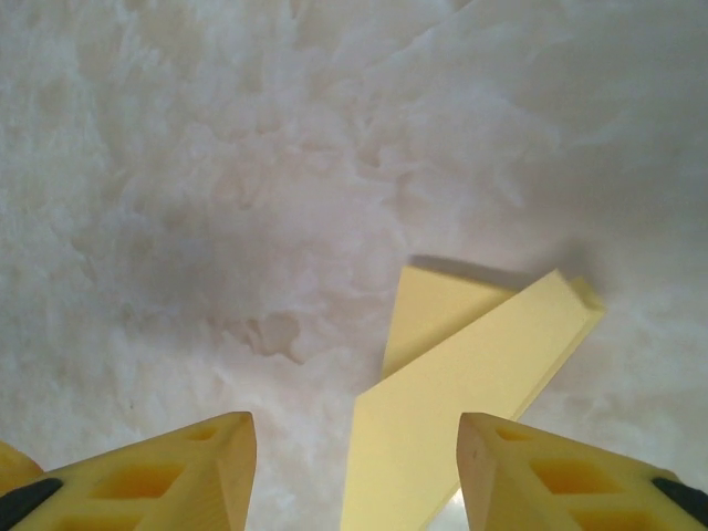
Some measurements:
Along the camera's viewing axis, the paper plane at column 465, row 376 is 17.1 centimeters out.
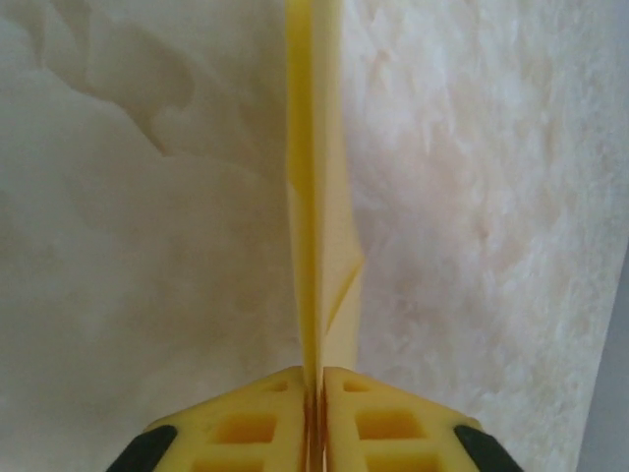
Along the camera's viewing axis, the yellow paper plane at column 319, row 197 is 15.3 centimeters out.
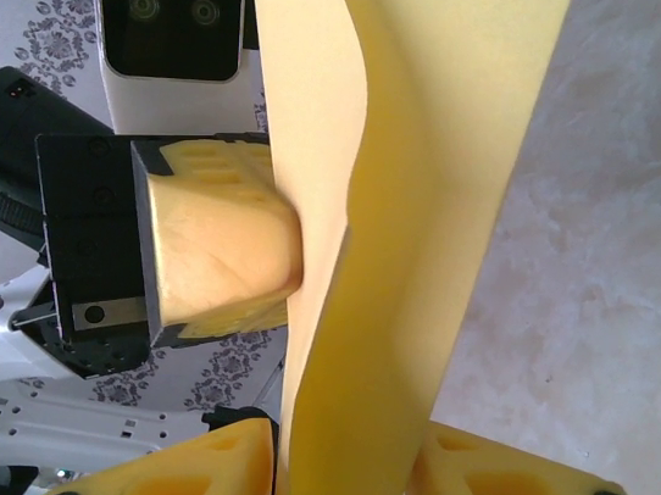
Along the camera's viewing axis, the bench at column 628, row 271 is 32.2 centimeters out.
